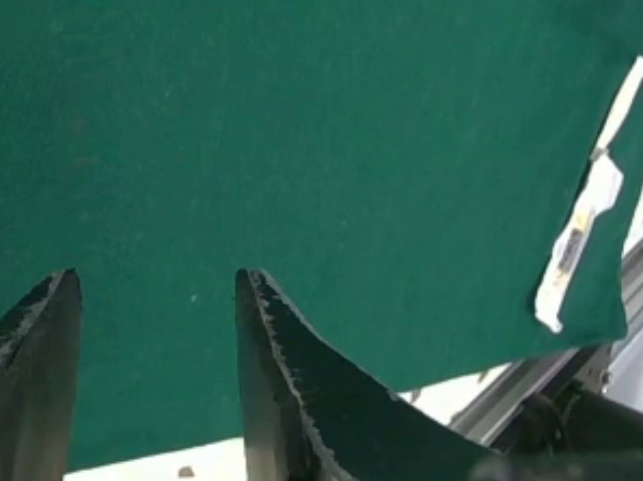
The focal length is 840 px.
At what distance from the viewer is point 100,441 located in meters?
0.245

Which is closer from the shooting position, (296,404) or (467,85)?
(296,404)

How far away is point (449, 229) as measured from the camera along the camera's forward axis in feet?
1.316

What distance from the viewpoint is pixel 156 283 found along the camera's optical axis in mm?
242

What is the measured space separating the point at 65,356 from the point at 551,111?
0.385 m

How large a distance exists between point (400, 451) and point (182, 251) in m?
0.178

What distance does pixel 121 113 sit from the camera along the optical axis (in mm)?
209

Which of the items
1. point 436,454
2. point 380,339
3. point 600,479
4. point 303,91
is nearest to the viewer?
point 600,479

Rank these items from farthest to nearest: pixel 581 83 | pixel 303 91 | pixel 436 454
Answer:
1. pixel 581 83
2. pixel 303 91
3. pixel 436 454

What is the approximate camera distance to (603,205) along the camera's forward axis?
1.917ft

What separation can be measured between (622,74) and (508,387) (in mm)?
207

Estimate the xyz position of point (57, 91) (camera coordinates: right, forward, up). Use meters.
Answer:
(-0.062, 0.189, 0.035)

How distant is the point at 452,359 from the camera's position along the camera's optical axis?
1.498ft

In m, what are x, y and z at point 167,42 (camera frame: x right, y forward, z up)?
(-0.040, 0.213, 0.052)

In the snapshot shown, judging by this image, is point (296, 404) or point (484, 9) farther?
point (484, 9)

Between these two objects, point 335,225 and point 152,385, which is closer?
point 152,385

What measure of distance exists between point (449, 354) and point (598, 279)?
0.217 metres

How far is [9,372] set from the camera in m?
0.094

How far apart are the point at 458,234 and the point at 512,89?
0.240 feet

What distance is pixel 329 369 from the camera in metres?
0.100

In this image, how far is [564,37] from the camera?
0.444 metres

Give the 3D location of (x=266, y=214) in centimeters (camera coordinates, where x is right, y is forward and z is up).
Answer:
(-1.8, 27.6, 0.9)

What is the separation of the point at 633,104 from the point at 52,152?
1.563 ft
